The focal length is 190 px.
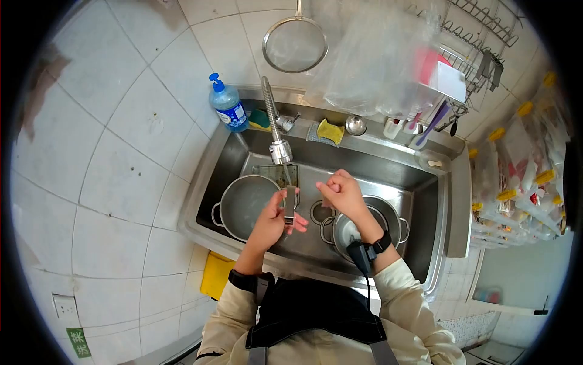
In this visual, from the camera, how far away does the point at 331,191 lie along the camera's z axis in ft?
1.268

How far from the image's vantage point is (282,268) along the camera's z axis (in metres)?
0.522

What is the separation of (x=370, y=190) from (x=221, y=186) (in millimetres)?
651

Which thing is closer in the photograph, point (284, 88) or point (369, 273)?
point (369, 273)

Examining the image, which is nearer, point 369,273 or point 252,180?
point 369,273

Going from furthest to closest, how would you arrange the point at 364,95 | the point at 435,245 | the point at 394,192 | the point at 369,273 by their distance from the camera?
1. the point at 394,192
2. the point at 435,245
3. the point at 364,95
4. the point at 369,273

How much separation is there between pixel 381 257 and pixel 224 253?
475mm

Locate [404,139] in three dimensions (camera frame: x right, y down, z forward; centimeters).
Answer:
(42.4, -17.1, 61.7)

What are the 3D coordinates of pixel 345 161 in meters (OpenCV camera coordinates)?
(0.215, -0.094, 0.766)

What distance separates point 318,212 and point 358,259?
1.587ft

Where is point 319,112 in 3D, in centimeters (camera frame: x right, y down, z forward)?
(8.9, -26.3, 64.9)

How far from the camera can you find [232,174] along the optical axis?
2.748 feet

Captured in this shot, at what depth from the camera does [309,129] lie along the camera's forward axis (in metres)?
0.660

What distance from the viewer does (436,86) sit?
29.2cm

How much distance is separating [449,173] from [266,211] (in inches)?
27.37

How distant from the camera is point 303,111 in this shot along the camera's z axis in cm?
66.2

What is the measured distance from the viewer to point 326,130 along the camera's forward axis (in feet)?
2.078

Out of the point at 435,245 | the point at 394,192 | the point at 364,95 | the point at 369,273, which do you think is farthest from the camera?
the point at 394,192

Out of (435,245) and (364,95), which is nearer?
(364,95)

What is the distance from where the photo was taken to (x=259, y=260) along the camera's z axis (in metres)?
0.333

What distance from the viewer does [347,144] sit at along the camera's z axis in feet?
2.092

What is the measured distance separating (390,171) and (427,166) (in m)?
0.156

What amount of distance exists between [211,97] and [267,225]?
18.83 inches
